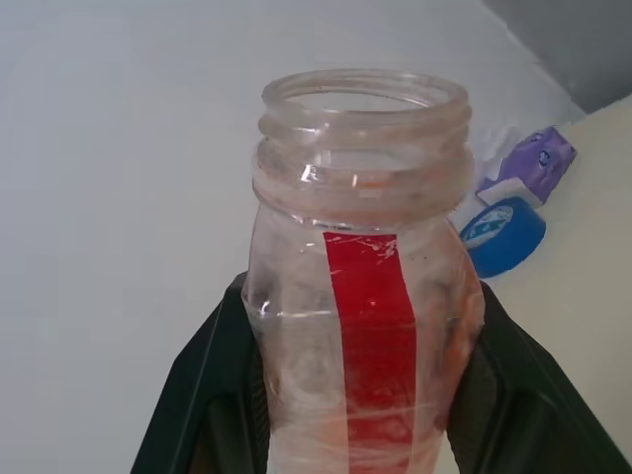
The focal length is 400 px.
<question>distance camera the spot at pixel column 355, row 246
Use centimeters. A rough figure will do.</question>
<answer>around 7 cm</answer>
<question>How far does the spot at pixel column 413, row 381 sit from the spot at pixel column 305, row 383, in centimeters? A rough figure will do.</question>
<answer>around 2 cm</answer>
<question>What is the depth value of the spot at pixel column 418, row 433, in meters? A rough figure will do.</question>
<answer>around 0.07 m</answer>
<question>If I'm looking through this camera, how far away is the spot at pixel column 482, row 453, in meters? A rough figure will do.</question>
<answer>around 0.06 m</answer>
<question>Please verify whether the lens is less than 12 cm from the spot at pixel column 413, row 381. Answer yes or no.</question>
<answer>yes</answer>
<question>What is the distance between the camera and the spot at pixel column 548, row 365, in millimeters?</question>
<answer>around 65 mm</answer>
